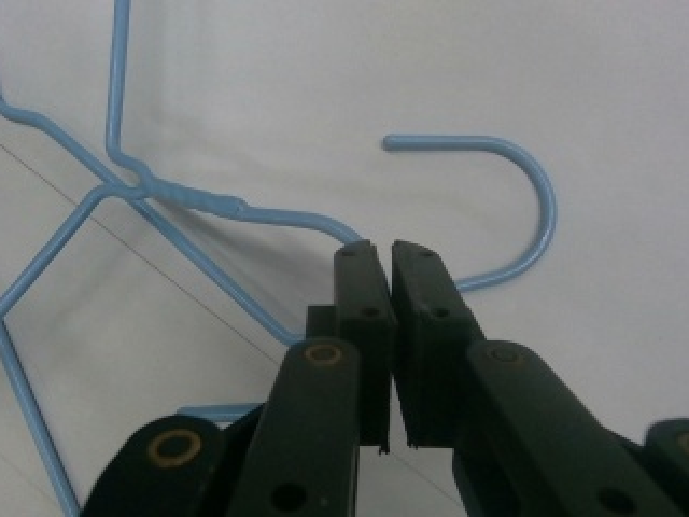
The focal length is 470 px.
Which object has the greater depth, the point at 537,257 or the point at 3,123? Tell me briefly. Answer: The point at 3,123 sits farther back.
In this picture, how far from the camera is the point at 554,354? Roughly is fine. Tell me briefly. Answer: I'd say 151 mm.
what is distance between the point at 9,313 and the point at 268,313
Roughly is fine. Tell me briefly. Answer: I get 100 mm.
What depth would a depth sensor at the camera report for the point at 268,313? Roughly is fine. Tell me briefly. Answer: I'd estimate 162 mm.
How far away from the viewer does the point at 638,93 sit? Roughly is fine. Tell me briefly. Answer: Maybe 151 mm.
